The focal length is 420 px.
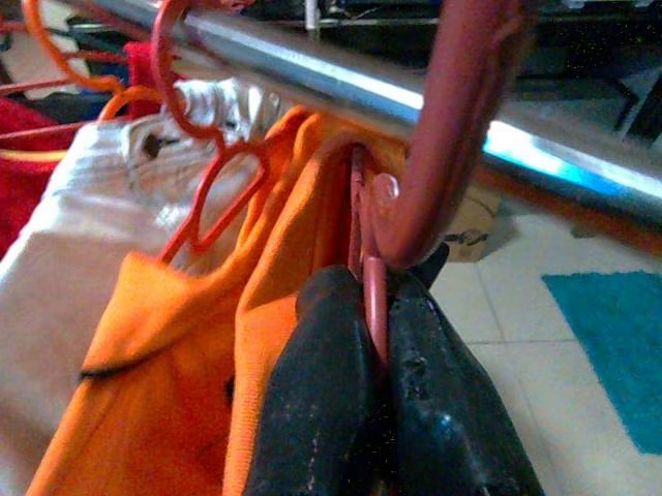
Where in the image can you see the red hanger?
[434, 145]

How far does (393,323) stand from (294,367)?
1.8 cm

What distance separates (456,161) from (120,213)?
25.3cm

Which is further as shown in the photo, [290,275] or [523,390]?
[523,390]

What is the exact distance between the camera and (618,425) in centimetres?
89.8

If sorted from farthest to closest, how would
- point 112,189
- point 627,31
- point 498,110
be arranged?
1. point 627,31
2. point 112,189
3. point 498,110

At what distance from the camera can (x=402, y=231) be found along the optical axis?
0.063 metres

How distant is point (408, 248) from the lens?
64mm

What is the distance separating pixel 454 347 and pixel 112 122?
269 millimetres

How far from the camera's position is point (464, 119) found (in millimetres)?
62

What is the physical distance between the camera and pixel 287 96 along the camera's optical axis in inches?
5.48

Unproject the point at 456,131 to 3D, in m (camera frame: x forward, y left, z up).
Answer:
(0.064, -0.020, 0.017)

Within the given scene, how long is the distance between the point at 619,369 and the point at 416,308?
1157 mm

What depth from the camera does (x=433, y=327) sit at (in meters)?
0.067

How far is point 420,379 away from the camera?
0.060 metres

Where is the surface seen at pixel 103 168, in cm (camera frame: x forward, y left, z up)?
(25.9, 13.8, 4.7)

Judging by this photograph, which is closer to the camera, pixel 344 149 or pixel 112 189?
pixel 344 149

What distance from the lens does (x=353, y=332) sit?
6.6 cm
